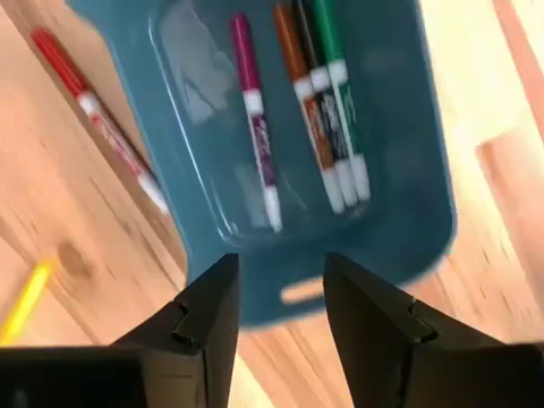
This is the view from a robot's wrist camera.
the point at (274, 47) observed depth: 0.231 metres
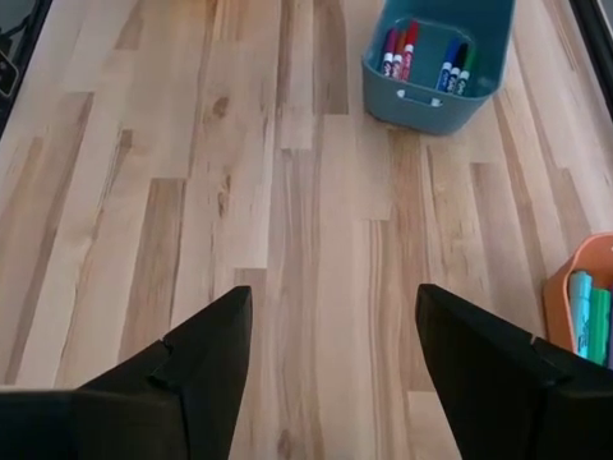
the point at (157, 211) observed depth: 0.437 metres
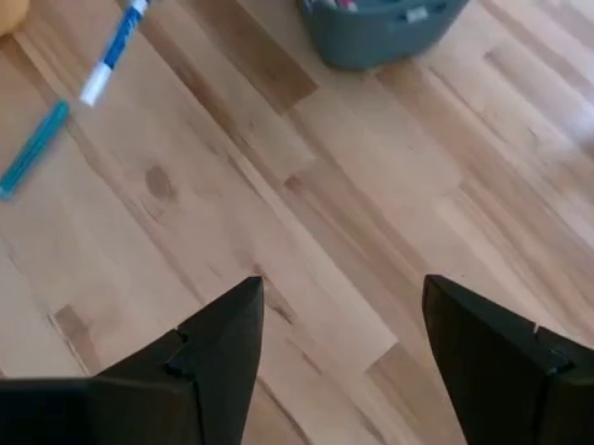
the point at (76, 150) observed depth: 0.320 metres
